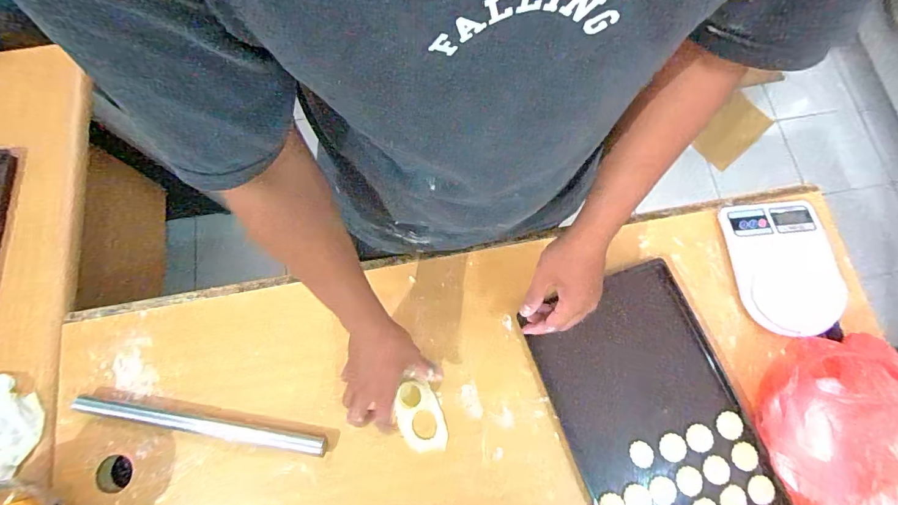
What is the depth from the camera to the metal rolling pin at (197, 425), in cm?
59.2
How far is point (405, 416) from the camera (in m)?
0.582
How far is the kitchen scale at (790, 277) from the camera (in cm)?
62.3
